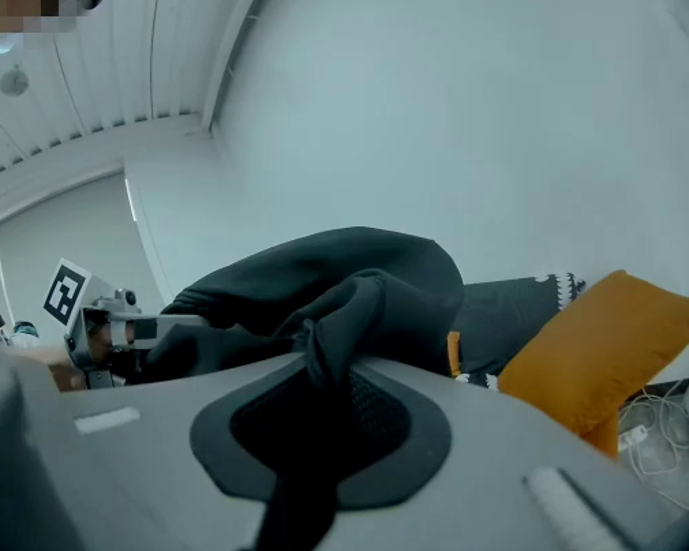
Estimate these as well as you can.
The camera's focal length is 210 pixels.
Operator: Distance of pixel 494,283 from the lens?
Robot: 73.0 cm
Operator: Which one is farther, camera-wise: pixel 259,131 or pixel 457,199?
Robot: Pixel 259,131
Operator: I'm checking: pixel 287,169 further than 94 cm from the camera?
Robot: Yes
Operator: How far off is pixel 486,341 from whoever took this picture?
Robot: 77.0 cm
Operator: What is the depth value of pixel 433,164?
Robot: 71.7 cm
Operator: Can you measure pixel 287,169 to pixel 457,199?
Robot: 112.3 cm
